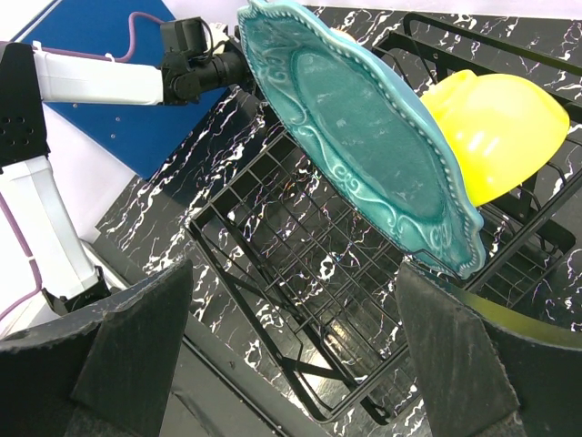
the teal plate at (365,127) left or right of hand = right
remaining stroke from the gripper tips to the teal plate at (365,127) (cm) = 9.8
